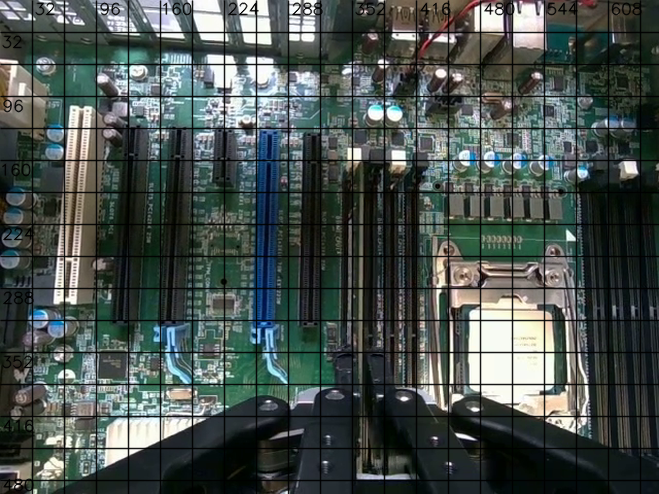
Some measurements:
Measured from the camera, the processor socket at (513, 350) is 7.5 inches away.
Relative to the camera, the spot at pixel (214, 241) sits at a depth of 7.5 inches.
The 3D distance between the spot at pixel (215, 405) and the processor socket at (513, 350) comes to 5.5 inches.
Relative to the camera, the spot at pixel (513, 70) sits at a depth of 7.9 inches.
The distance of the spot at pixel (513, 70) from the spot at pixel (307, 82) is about 4.1 inches.
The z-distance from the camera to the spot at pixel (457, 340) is 7.5 inches.
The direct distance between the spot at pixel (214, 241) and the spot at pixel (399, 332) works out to 3.8 inches.
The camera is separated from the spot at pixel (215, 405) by 7.2 inches.
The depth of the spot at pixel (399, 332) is 7.5 inches.
